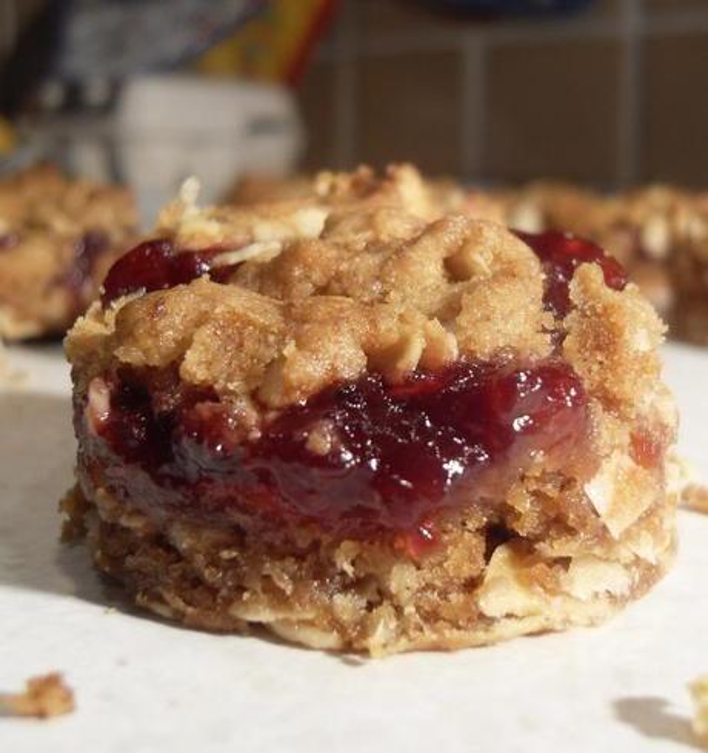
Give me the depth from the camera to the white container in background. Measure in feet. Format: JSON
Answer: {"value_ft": 4.0}
